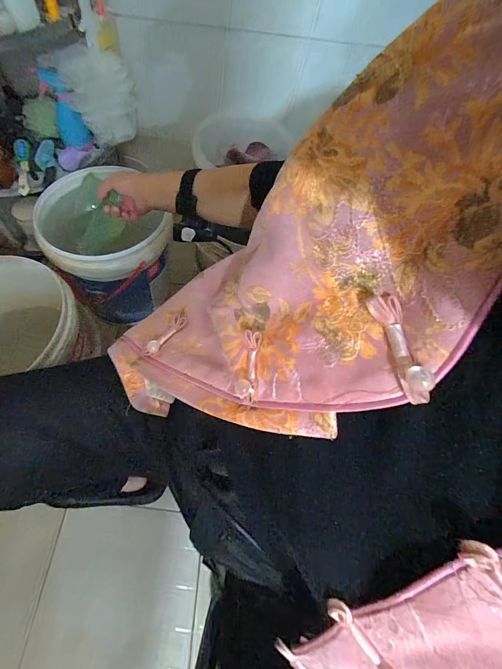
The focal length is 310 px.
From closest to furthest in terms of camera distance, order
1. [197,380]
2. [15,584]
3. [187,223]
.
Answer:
[197,380]
[187,223]
[15,584]

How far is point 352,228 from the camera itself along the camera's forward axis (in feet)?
0.519

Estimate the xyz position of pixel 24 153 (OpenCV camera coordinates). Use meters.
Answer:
(-0.608, -0.483, 0.696)

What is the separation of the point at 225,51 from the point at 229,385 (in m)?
0.912

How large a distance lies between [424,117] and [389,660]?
259mm

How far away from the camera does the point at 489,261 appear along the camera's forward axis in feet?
0.423

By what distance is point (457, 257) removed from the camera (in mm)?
134

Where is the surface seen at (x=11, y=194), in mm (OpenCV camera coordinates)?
(-618, -359, 681)

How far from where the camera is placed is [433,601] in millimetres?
167

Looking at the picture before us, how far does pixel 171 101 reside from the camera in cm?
89.0

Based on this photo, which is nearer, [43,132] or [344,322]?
[344,322]

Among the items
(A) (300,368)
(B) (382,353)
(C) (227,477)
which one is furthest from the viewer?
(C) (227,477)

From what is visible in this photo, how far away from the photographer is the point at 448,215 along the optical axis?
5.31 inches

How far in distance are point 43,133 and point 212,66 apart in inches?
19.90

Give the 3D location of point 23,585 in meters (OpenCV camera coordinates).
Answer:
(-0.460, 0.490, 0.654)

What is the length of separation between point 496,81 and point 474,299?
0.284 ft

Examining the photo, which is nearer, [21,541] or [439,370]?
[439,370]

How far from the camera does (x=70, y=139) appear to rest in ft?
2.458

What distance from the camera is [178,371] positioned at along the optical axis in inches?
9.28

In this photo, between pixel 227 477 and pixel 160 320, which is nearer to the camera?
pixel 160 320

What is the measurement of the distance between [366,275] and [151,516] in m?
0.769

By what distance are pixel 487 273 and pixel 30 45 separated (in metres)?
0.895

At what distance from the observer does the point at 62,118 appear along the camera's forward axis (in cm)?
69.5
